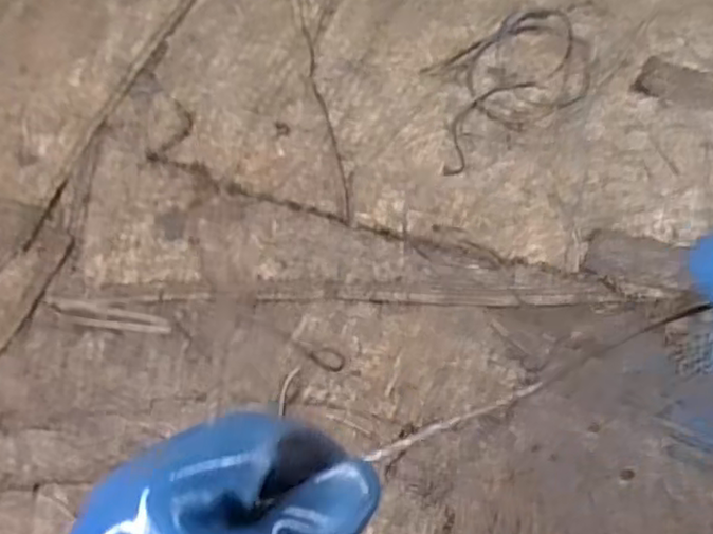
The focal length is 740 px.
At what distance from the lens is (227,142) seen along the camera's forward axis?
3.704 feet

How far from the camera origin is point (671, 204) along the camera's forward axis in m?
0.997

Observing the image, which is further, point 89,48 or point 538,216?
point 89,48

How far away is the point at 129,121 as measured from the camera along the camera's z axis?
3.812ft

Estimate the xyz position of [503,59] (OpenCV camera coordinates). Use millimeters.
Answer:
(225, -311, 1154)

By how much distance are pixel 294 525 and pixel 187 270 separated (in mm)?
765

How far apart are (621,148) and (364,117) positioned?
374mm

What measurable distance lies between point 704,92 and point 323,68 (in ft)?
1.865

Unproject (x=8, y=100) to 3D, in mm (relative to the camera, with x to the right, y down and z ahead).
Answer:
(-523, -246, 1197)

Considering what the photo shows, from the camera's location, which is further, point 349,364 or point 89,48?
point 89,48

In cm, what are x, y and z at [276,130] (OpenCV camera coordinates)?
(-11.5, -19.8, 113.6)

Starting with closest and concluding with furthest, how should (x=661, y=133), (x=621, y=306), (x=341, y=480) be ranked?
(x=341, y=480) < (x=621, y=306) < (x=661, y=133)

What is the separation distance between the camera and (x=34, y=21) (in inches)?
50.23

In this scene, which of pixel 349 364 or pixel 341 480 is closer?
pixel 341 480

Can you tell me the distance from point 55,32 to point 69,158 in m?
0.255

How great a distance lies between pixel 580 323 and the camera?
921 millimetres

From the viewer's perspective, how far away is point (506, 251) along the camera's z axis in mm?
995

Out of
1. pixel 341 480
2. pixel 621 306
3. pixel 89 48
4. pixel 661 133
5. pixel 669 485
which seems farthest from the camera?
pixel 89 48

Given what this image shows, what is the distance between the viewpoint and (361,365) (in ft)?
3.063

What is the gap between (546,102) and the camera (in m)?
1.102

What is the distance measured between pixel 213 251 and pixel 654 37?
737mm

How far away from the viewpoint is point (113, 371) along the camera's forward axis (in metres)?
0.955

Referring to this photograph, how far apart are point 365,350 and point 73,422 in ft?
1.217
